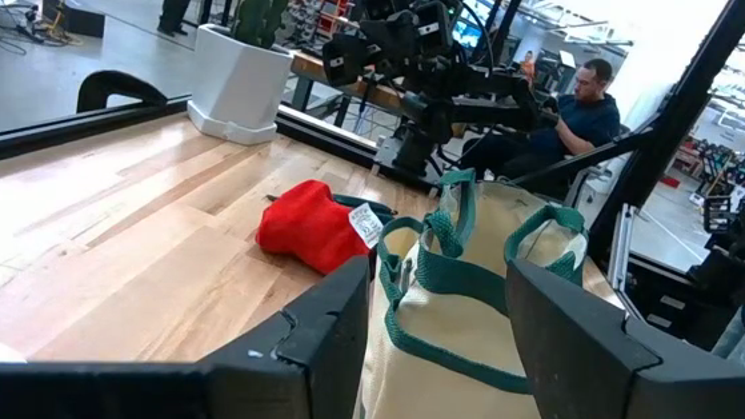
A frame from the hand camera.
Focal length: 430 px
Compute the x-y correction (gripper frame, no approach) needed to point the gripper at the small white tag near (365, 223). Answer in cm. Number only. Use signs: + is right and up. [-4.2, -9.0]
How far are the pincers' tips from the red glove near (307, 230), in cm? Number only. 30.3
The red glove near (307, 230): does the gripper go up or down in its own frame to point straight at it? down
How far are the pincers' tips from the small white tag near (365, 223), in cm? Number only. 28.5
